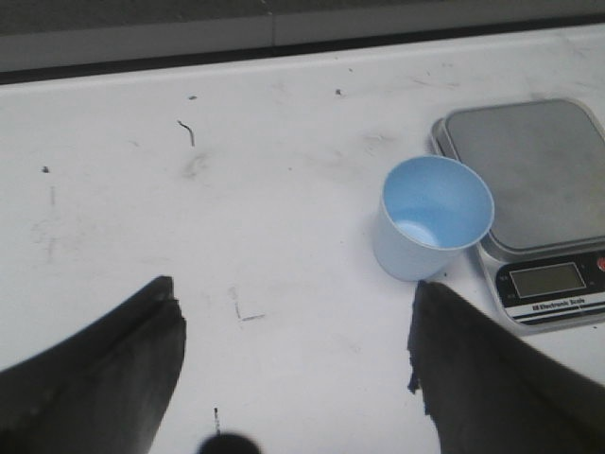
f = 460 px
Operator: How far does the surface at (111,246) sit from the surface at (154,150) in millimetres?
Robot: Straight line: 99 mm.
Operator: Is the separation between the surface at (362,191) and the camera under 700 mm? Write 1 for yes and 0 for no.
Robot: 1
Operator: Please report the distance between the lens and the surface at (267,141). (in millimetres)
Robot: About 438 mm.
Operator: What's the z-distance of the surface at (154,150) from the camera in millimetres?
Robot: Somewhere near 426 mm.
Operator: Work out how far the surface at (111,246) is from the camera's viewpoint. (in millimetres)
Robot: It's about 374 mm away.
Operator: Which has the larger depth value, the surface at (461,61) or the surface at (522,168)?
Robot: Farther: the surface at (461,61)
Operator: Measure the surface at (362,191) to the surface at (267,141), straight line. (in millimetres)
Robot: That's roughly 102 mm.
